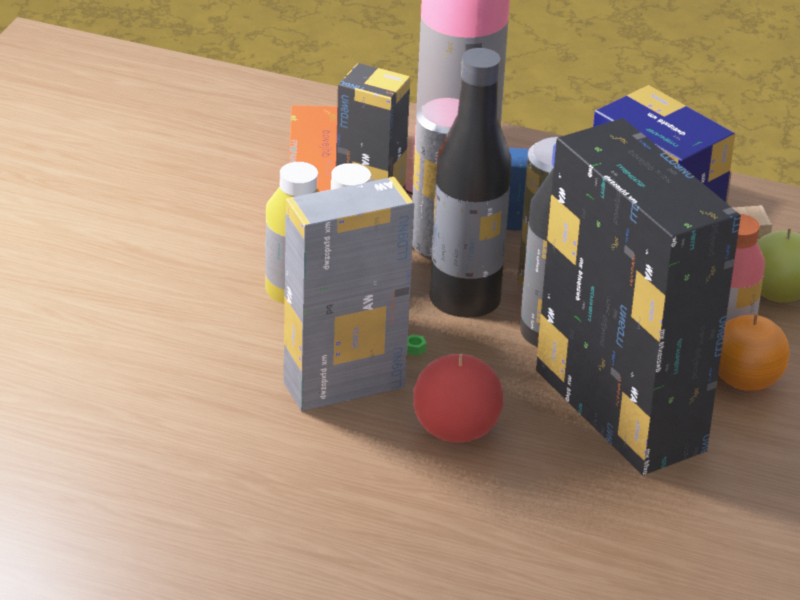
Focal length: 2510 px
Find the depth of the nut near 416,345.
6.7 feet
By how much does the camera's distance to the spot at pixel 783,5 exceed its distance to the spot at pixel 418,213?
5.9 feet
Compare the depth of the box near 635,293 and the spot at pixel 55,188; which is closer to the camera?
the box near 635,293
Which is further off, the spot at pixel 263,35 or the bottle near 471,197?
the spot at pixel 263,35
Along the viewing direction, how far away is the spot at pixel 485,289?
6.8 feet
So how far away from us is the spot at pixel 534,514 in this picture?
6.2 feet
